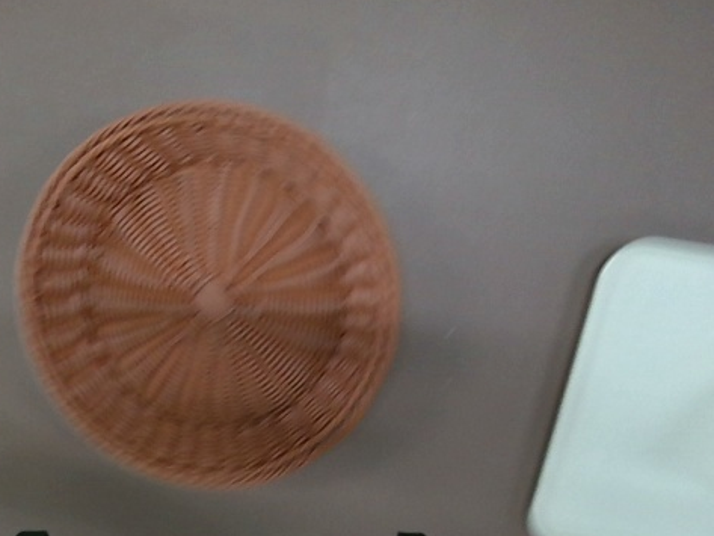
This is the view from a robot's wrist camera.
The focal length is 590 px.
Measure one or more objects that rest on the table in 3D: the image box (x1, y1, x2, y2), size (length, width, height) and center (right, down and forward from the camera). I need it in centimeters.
- round brown wicker basket: [18, 101, 400, 488], [28.6, 28.4, 5.6], [-11.8, 2.6, 46.1] cm

